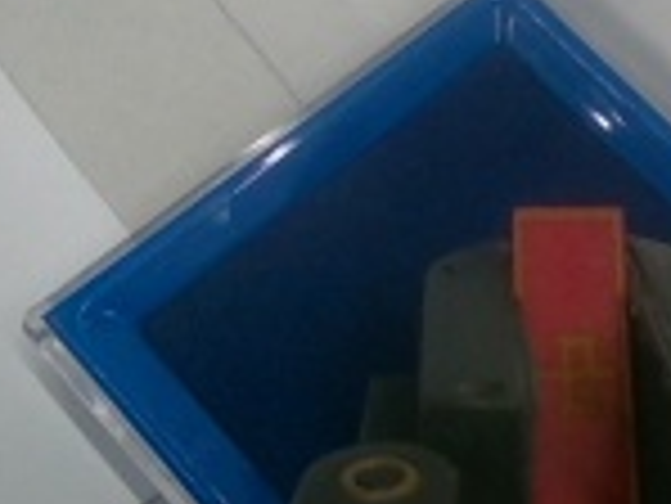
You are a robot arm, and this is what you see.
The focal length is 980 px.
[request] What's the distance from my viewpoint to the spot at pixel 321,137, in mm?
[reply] 137 mm
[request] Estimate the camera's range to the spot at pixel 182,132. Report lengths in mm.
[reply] 157 mm
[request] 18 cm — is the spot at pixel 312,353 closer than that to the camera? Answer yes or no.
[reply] Yes
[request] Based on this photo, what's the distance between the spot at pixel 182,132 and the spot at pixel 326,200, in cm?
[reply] 3.3 cm
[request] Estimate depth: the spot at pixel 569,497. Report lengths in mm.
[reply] 85 mm
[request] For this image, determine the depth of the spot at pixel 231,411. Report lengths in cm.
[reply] 12.5 cm
